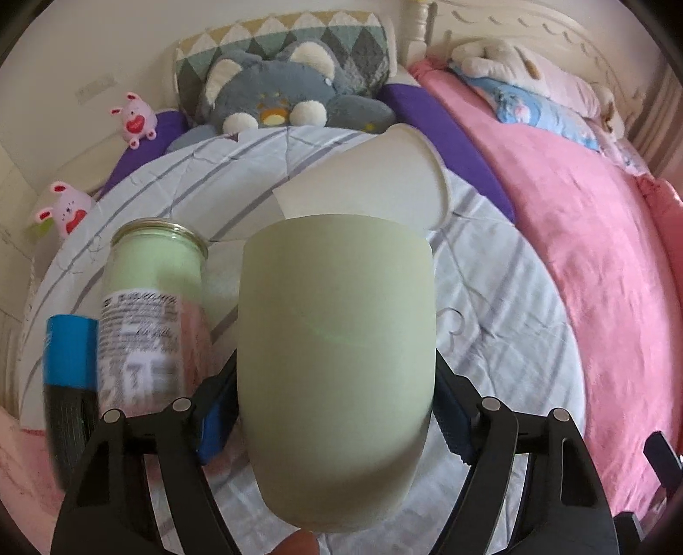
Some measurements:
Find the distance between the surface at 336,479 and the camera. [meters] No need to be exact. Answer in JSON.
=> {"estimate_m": 0.07}
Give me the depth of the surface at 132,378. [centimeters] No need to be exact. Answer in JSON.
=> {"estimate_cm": 8}
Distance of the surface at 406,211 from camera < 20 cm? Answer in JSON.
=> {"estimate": true}
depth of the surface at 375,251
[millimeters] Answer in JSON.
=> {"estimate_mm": 79}
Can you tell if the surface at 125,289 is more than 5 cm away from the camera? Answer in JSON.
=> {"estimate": true}
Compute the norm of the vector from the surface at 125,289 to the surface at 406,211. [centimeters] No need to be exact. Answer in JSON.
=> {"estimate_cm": 15}
